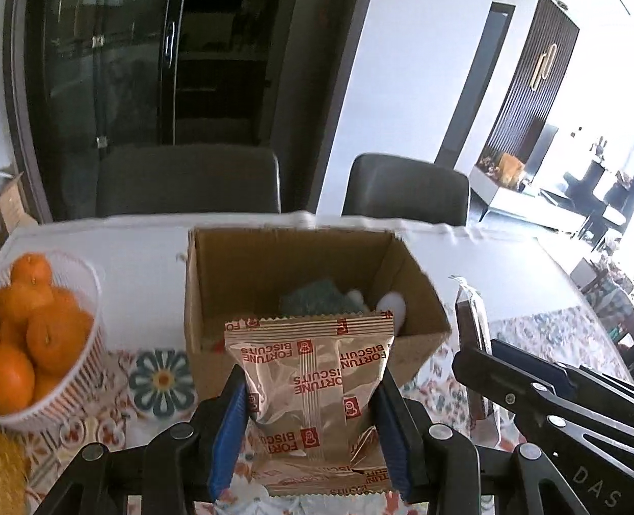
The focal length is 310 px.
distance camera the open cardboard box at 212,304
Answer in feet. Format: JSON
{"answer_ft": 1.2}
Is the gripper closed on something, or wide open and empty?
Closed on a packet
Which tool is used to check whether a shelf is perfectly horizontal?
A spirit level
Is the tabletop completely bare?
No, there are several things on the table.
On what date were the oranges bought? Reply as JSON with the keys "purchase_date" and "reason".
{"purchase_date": null, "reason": "The photo can't show when the oranges were bought."}
